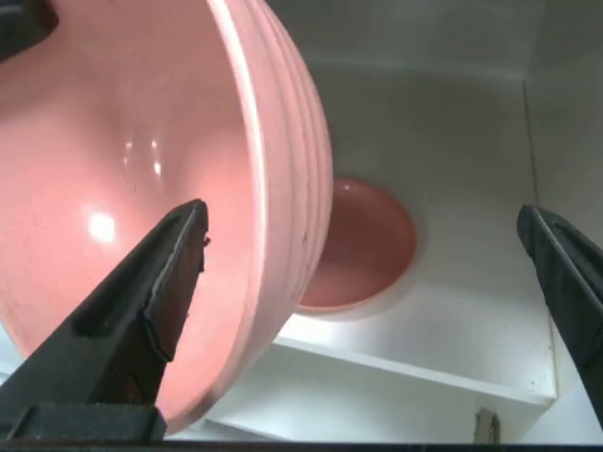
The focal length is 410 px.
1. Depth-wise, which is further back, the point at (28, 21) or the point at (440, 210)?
point at (440, 210)
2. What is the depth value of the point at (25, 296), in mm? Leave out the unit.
158
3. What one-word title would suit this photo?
Tableware
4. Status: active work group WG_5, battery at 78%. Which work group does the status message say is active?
WG_5
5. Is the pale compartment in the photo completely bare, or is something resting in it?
A round, reddish-pink piece of tableware is resting in it.
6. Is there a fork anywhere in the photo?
No, there isn't.
